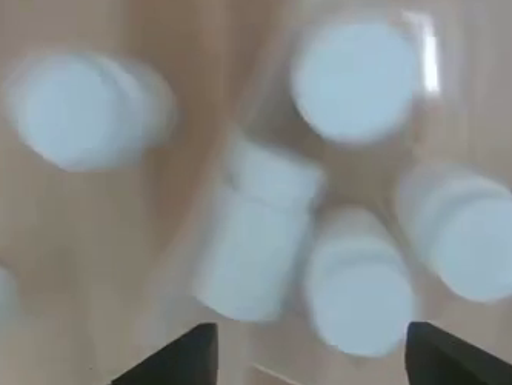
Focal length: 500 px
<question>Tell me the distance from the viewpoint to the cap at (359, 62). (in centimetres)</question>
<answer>14.6</answer>
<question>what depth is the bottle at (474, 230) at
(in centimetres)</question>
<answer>15.9</answer>
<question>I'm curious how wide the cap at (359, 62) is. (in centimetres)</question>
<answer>3.7</answer>
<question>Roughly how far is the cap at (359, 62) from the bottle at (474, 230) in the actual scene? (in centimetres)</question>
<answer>6.4</answer>
